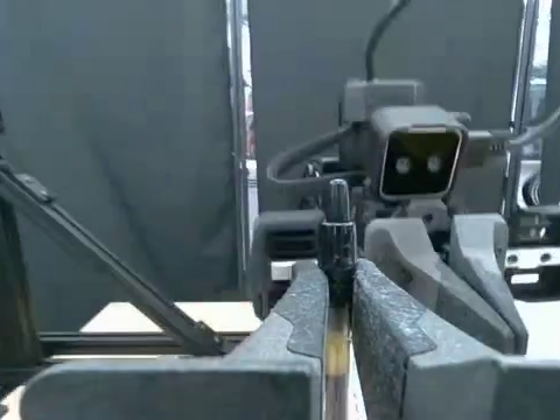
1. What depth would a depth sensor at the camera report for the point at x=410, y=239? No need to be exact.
18 cm
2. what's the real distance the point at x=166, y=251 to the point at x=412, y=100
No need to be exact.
96 cm
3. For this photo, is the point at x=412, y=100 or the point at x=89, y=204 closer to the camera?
the point at x=412, y=100
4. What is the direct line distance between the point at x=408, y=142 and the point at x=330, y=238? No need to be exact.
11 cm
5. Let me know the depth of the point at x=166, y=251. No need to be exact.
109 cm
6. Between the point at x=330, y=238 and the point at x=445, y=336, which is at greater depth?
the point at x=330, y=238
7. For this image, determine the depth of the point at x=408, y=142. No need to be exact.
19 cm
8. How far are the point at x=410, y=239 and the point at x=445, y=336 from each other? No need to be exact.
13 cm
